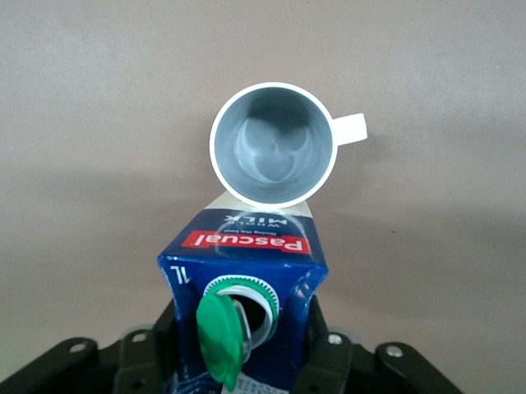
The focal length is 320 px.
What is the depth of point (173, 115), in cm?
29.8
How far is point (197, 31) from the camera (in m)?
0.283
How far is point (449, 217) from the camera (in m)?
0.303
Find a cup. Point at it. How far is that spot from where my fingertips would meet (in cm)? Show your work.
Where the fingertips would meet: pixel (245, 320), depth ≈ 16.4 cm
Cup: pixel (276, 139), depth ≈ 29.5 cm
Ahead = object depth − fingertip depth = 29.5 − 16.4 = 13.1 cm
Right of the fingertips ≈ 2.0 cm
Down from the fingertips ≈ -11.9 cm
Straight-line distance = √(ahead² + right² + down²) = √(13.1² + 2.0² + (-11.9)²) = 17.8 cm
